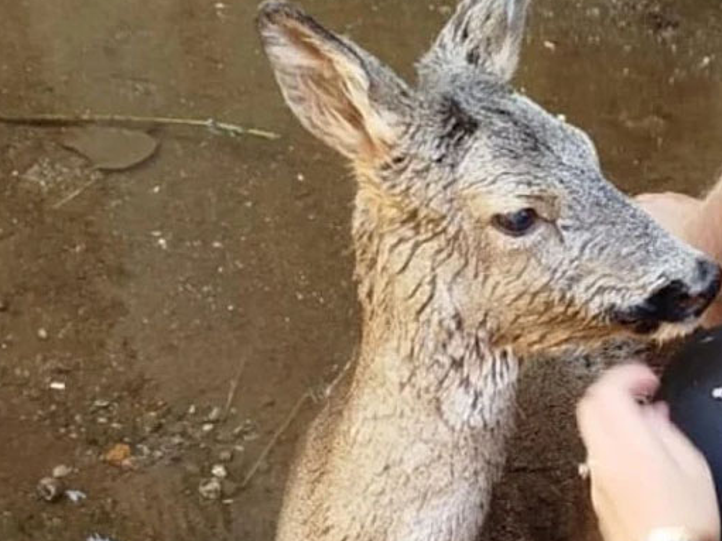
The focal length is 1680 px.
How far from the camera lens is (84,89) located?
11.3 feet

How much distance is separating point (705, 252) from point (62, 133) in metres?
1.57

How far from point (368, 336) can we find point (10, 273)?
1.28 metres

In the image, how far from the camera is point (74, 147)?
3.35 metres

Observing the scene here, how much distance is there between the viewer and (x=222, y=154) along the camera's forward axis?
3.35 meters

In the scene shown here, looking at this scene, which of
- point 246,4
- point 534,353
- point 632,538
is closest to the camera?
point 632,538

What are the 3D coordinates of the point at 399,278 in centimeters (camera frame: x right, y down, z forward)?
(4, 1, 194)

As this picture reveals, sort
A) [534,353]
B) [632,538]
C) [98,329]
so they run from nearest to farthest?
[632,538] → [534,353] → [98,329]

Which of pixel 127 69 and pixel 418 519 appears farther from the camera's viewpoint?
pixel 127 69

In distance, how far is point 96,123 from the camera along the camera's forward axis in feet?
11.1

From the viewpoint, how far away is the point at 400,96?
1925 millimetres

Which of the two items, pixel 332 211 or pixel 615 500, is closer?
pixel 615 500

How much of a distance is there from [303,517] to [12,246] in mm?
1161

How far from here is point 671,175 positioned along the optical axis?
3403 mm

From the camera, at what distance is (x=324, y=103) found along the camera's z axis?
1.94 meters

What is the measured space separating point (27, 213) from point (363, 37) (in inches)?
32.3

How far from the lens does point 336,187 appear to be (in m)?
3.29

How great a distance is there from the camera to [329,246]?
322cm

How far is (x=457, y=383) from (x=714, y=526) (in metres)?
0.38

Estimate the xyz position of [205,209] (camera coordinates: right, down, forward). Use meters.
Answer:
(-0.30, -0.12, 3.27)

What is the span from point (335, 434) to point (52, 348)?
1034 millimetres

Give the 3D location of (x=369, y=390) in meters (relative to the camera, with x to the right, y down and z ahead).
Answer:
(0.01, 0.14, 2.01)

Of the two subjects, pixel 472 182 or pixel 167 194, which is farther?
pixel 167 194
